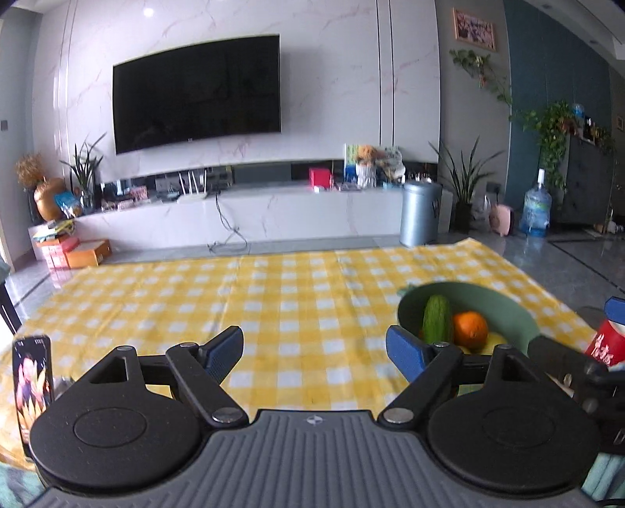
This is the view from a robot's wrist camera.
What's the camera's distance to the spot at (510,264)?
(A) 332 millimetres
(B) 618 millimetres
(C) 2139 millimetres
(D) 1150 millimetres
(B) 618 millimetres
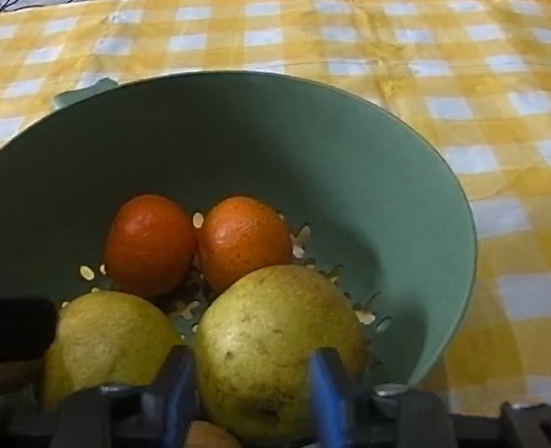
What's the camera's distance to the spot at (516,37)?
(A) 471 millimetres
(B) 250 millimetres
(A) 471 millimetres
